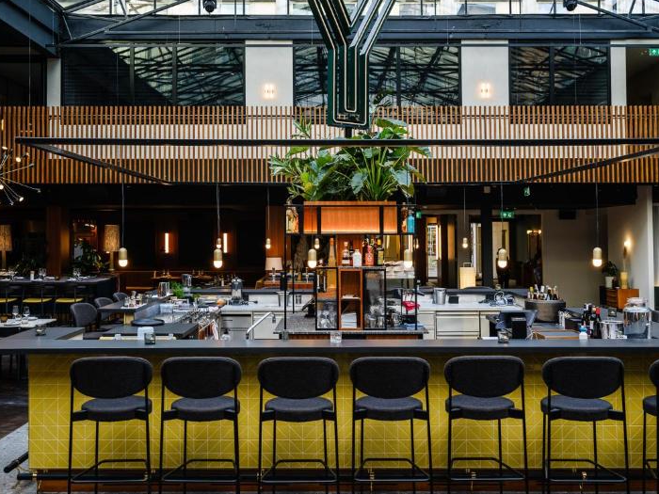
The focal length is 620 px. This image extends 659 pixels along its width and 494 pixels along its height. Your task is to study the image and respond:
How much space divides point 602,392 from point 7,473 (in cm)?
482

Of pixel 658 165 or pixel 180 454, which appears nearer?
pixel 180 454

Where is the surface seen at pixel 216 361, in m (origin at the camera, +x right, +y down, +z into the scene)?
(-0.78, 0.79, 4.30)

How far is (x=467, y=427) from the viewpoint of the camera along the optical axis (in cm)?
507

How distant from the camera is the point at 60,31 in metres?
13.6

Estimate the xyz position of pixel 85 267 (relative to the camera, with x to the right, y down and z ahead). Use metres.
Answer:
(-6.39, 0.53, 16.13)

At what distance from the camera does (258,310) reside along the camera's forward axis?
10.1 meters

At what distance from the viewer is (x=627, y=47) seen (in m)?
13.7

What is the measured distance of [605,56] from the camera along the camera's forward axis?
13.8m

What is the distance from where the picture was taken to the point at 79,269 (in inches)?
621

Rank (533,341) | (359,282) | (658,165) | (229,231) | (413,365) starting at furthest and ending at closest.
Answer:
(229,231) > (658,165) > (359,282) > (533,341) > (413,365)

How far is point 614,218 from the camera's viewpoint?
15.9 m

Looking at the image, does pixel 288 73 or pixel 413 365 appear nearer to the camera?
pixel 413 365

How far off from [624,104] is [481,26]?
142 inches

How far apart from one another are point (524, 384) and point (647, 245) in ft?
34.6

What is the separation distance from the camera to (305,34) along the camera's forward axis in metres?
13.6

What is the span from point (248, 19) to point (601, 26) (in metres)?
7.88

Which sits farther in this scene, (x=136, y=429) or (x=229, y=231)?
(x=229, y=231)

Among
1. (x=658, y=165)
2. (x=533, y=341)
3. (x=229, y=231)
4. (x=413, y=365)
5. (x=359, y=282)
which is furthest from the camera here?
(x=229, y=231)

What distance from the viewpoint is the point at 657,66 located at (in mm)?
15216

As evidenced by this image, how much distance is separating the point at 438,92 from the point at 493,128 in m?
1.54

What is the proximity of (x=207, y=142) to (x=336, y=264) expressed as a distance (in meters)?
2.30

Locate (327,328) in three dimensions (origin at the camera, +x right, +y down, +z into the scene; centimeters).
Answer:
(-2, 78, 597)
